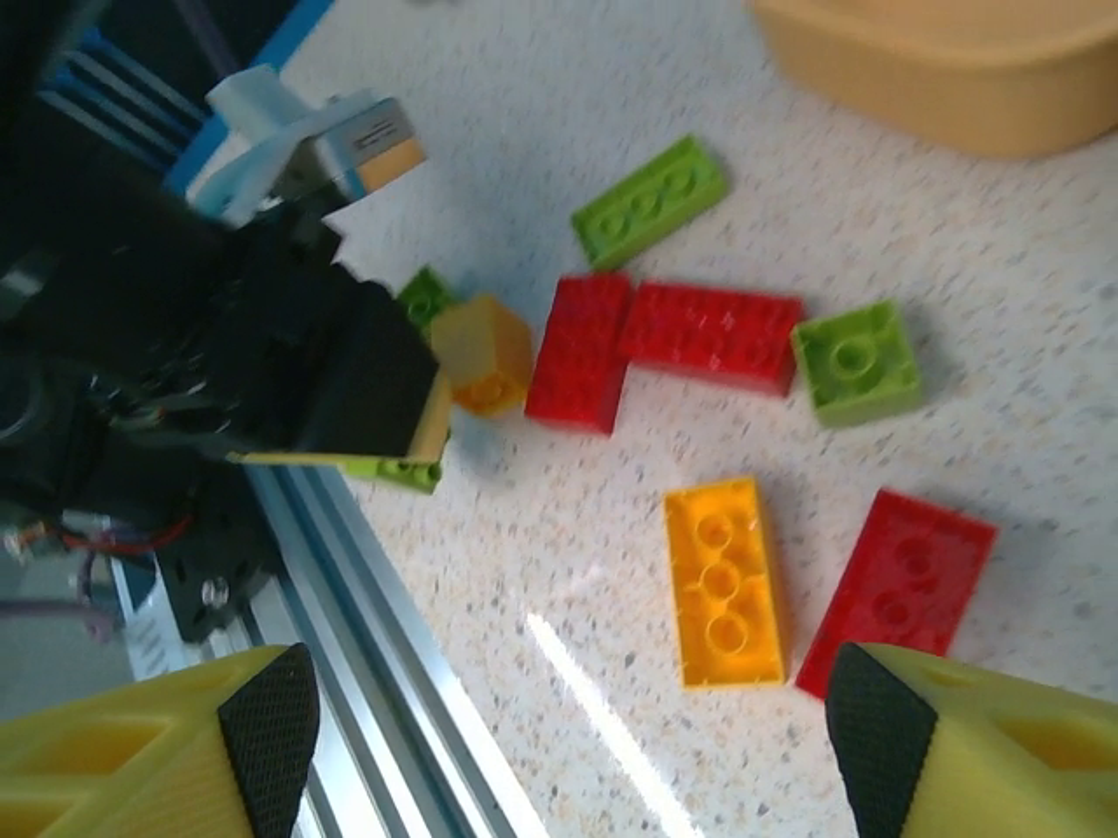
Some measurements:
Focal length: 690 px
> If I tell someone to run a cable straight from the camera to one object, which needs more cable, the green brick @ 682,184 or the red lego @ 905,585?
The green brick
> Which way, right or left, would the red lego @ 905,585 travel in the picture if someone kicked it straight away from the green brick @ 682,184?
Right
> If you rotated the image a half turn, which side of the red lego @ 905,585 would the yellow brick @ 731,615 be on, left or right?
Right
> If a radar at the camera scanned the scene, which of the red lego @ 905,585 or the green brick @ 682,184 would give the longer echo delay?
The green brick
